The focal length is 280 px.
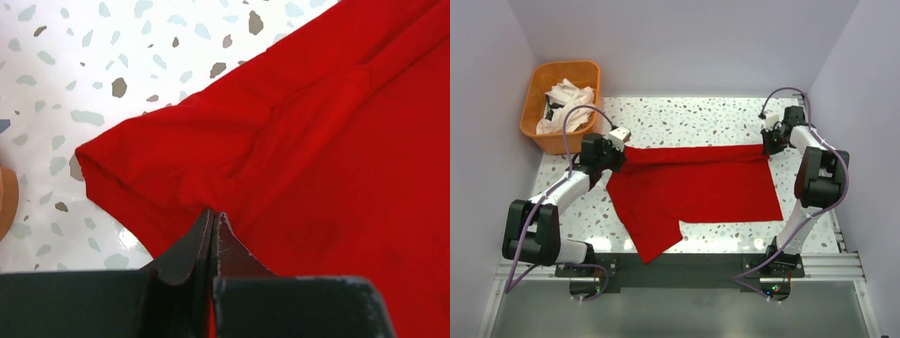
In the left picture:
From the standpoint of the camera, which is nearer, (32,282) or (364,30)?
(32,282)

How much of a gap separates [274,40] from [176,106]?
0.375ft

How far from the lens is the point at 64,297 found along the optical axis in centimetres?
3.2

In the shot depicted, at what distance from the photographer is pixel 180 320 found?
5.4 centimetres

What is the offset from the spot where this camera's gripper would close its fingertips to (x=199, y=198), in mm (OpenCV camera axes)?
(-16, -3, 72)

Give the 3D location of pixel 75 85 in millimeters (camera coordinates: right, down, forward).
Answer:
(-142, -79, 249)

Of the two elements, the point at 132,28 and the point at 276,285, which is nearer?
the point at 276,285

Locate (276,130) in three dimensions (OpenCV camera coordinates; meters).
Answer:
(0.040, -0.034, 0.232)

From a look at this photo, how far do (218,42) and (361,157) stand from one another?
166 millimetres

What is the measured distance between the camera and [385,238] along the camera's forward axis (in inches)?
9.03

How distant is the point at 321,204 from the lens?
9.16 inches

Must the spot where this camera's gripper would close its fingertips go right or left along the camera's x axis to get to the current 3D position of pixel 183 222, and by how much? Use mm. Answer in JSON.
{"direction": "left", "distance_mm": 30}

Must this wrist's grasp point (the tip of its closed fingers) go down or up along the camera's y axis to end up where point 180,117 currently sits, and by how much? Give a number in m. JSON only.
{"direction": "up", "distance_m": 0.068}

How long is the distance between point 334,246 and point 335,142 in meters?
0.090

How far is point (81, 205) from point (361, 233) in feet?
0.784

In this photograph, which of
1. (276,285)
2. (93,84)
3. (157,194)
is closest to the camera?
(276,285)

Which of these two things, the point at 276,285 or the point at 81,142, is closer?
the point at 276,285

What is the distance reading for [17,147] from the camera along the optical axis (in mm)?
240

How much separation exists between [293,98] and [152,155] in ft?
0.430

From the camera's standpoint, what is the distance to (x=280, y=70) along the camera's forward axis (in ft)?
0.782

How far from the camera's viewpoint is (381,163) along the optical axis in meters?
0.238

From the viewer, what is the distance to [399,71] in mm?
248

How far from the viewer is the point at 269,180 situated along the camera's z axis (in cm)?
22.6

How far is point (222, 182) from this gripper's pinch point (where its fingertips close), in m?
0.082

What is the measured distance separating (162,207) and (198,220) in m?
0.108

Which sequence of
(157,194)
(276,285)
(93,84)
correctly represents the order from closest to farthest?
(276,285) < (157,194) < (93,84)

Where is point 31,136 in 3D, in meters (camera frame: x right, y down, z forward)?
(-0.176, -0.031, 0.242)
